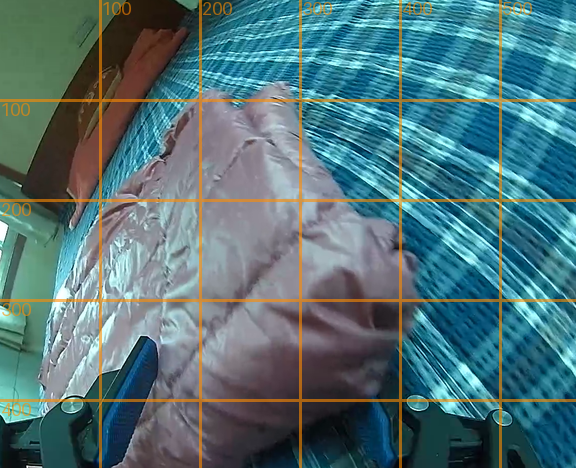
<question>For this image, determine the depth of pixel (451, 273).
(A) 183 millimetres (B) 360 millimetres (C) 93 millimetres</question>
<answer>(C) 93 millimetres</answer>
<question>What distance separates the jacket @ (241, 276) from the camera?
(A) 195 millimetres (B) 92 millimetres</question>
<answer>(B) 92 millimetres</answer>
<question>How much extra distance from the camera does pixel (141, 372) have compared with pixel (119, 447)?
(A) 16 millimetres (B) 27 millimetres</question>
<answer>(B) 27 millimetres</answer>
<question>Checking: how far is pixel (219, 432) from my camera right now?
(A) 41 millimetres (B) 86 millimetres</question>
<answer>(B) 86 millimetres</answer>
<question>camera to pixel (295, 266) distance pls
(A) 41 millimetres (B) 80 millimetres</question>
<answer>(B) 80 millimetres</answer>
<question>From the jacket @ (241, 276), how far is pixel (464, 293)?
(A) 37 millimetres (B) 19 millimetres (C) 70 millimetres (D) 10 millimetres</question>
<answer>(C) 70 millimetres</answer>
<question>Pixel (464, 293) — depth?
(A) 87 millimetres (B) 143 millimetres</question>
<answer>(A) 87 millimetres</answer>
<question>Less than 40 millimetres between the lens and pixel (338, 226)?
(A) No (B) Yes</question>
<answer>(A) No</answer>
